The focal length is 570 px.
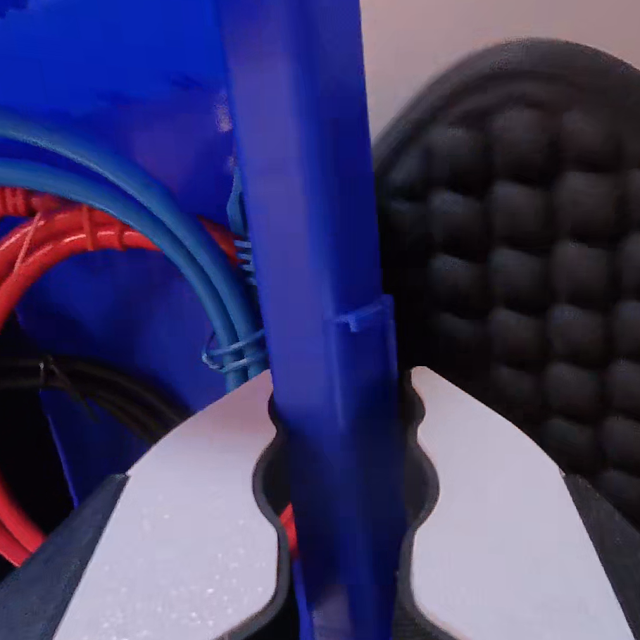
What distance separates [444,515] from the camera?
0.081 meters

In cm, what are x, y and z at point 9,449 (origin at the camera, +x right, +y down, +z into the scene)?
(-10.6, 4.8, 19.6)

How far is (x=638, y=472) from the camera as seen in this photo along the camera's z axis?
0.487ft

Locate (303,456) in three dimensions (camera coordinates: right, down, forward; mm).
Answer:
(-3, 29, 110)

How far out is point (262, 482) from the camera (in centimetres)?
9.2

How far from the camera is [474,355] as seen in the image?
159 millimetres

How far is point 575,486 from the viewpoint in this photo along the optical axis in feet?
0.284

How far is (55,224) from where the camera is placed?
0.531ft

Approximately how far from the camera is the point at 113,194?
0.137m

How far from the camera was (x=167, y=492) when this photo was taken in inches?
3.45

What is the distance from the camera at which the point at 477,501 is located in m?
0.083
